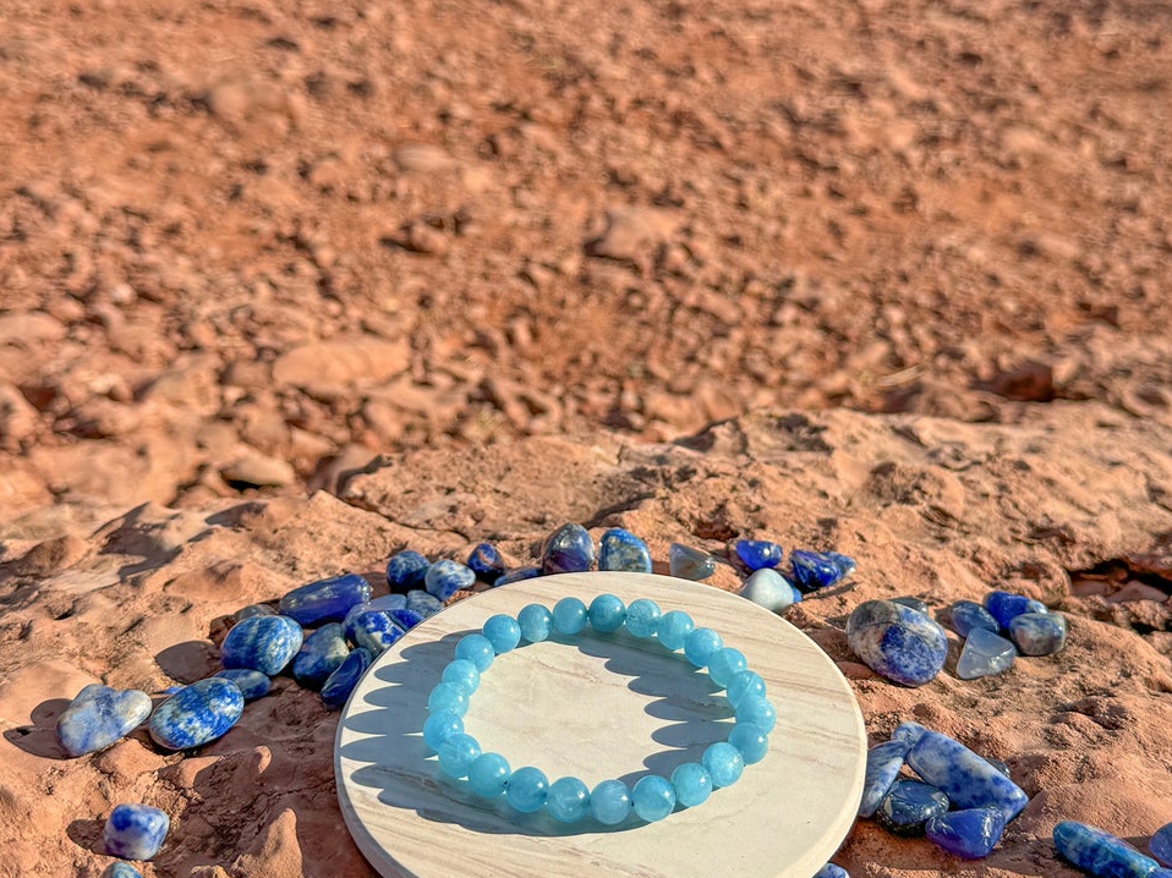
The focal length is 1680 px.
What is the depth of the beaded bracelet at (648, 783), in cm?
31.7
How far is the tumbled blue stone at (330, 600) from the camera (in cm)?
36.0
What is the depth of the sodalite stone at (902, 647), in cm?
35.2
